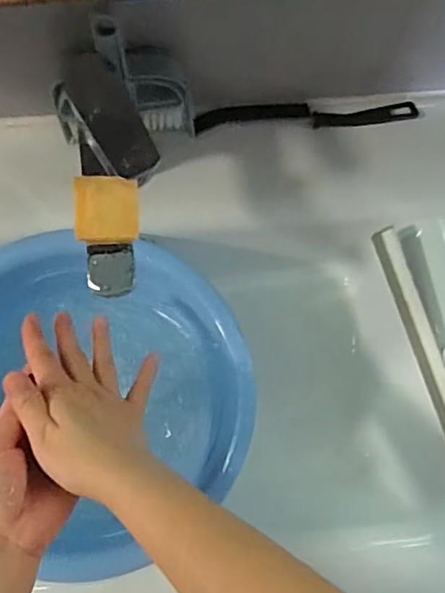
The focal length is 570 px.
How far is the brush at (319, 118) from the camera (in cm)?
57.1
